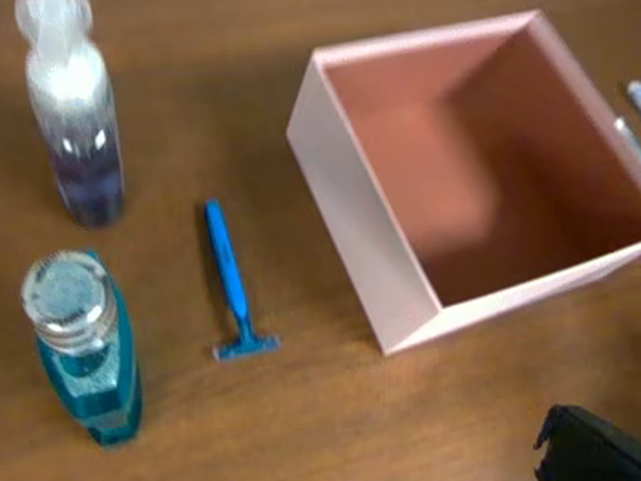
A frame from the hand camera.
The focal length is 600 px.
What is the depth value of the surface at (198, 337)? Give it in cm. Number only.
Answer:
39.0
What's the straight distance from the surface at (148, 339) over to the surface at (364, 478)? Give it in cm. Number only.
Answer:
16.3
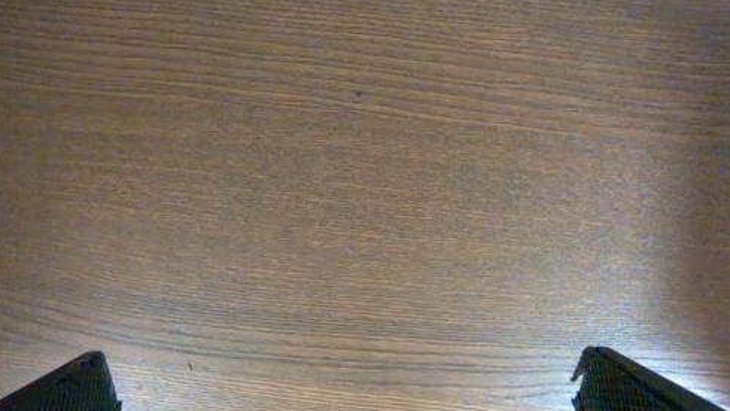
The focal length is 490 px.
What is the depth value of the surface at (420, 277)? Give it in cm. Number only.
Answer:
30.6
What's the straight distance from the surface at (175, 112) over to the surface at (420, 277)? Give it in cm. Number only.
Answer:
18.8
